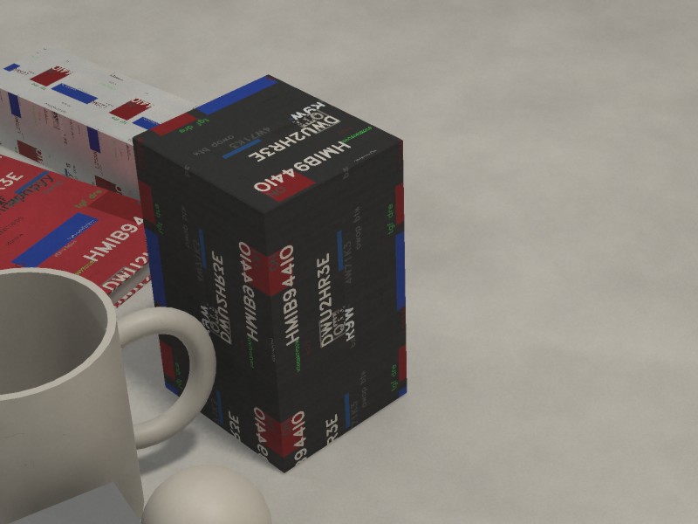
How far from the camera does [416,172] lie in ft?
2.533

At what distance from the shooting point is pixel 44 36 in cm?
91.4

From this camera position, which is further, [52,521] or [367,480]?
[367,480]

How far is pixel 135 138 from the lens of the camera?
0.567 metres

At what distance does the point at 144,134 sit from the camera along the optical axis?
0.569 metres

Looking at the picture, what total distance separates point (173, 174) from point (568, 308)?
8.12 inches

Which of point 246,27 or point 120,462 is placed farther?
point 246,27

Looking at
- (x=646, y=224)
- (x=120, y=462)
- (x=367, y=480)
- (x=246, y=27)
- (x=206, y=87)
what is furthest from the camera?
(x=246, y=27)

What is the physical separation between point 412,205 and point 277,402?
20.1 cm

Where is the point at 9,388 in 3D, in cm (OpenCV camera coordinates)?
(-13.1, 4.9, 58.6)

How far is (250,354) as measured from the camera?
57.1 centimetres

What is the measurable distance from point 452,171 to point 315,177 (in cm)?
24.2

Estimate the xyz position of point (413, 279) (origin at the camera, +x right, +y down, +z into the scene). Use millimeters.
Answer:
(29, 8, 696)

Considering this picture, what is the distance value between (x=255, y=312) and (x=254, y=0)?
16.94 inches

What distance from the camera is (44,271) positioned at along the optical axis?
559 millimetres

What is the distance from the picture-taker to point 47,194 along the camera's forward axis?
2.448ft

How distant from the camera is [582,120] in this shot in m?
0.810
